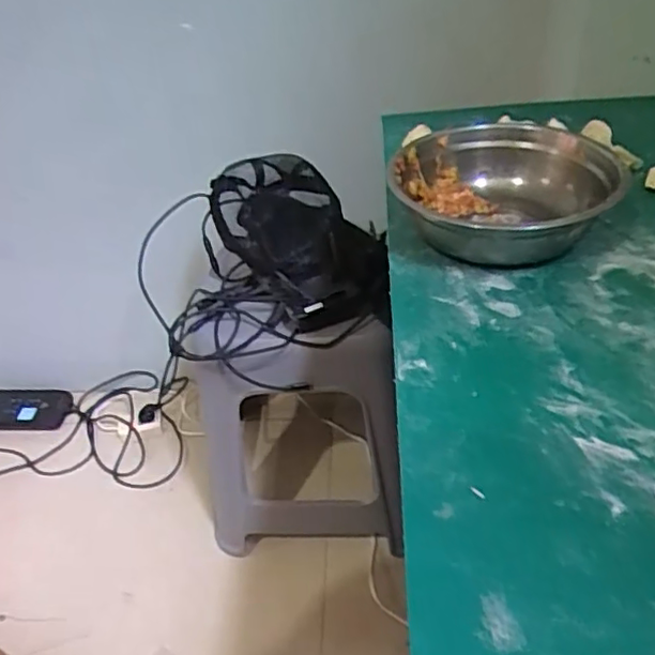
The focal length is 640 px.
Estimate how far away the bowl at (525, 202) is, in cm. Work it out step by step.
Opposite edges: (387, 181), (630, 181)
Actual span ≈ 22.3 cm
Span in pixels = 630 - 387 = 243 px
Distance = focal length × actual span / span in pixels = 640 × 22.3 / 243 = 58.7 cm
